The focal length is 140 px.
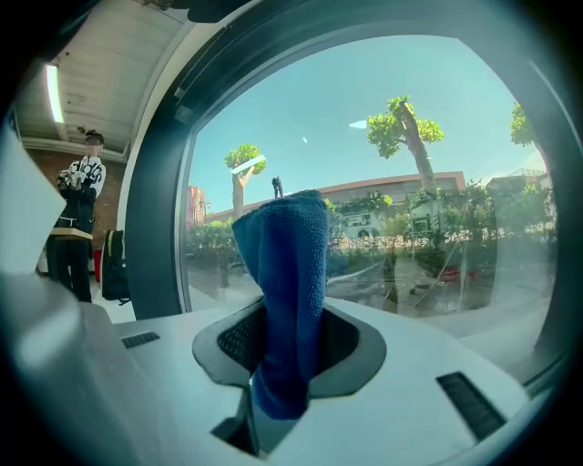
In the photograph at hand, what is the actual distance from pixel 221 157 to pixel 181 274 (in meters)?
0.303

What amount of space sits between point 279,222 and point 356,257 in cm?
12.7

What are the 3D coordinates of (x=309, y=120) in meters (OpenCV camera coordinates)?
(0.025, -0.166, 0.174)

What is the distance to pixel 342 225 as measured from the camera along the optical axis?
0.553 ft

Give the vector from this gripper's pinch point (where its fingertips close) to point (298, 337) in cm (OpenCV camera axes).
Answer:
(1.1, 1.3, -3.4)

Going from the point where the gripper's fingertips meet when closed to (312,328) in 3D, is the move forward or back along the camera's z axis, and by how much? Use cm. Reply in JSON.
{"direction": "back", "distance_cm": 3.5}

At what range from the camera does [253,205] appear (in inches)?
8.83

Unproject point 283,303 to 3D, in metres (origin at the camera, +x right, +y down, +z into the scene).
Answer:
(-0.005, 0.043, 0.075)

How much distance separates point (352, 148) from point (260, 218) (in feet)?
0.503

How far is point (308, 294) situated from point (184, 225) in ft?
1.203

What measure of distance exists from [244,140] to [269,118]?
64 mm

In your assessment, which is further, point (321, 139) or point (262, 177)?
point (262, 177)

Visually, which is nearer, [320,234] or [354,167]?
[320,234]

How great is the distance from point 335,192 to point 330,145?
2.62 inches

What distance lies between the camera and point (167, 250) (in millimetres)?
265

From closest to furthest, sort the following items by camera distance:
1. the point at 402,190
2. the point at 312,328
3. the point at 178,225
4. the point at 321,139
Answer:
the point at 312,328
the point at 402,190
the point at 321,139
the point at 178,225

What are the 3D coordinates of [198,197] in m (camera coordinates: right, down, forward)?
(-0.228, -0.082, 0.291)

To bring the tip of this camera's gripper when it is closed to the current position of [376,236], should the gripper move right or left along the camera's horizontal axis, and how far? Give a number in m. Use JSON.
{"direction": "right", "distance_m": 0.111}

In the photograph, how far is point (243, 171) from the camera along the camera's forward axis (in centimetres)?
23.5

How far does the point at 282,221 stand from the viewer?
83 millimetres

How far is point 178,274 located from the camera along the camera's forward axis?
0.281 meters

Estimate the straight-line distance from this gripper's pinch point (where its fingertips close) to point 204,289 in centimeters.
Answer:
27.2

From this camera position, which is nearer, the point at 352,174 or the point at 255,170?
the point at 352,174

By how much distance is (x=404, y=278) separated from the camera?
0.454ft

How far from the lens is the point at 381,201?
5.90 inches

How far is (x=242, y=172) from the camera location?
0.772 ft

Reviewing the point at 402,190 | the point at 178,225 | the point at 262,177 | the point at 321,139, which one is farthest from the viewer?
the point at 178,225
